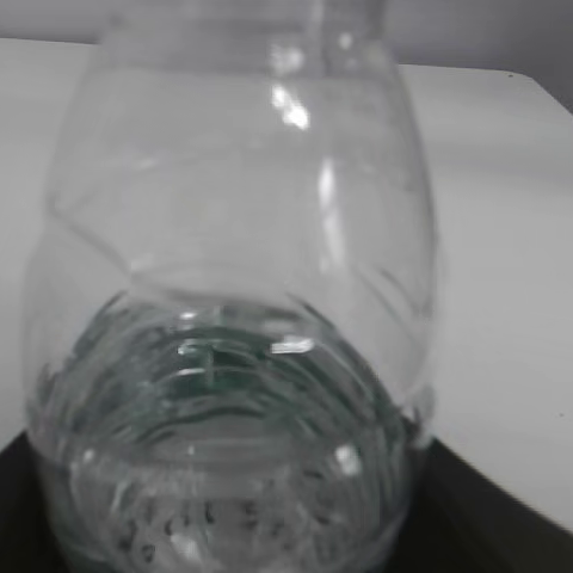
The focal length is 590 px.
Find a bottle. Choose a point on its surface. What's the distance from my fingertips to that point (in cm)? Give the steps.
Where the fingertips would meet: at (221, 440), depth ≈ 12.0 cm
Bottle: at (229, 303), depth ≈ 27.5 cm
Forward = object depth - fingertip depth = 27.5 - 12.0 = 15.5 cm
Right of the fingertips ≈ 0.8 cm
Down from the fingertips ≈ -1.8 cm
Total distance = √(forward² + right² + down²) = √(15.5² + 0.8² + (-1.8)²) = 15.6 cm
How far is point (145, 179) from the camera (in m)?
0.38
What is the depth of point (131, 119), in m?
0.44
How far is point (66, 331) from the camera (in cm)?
25.8
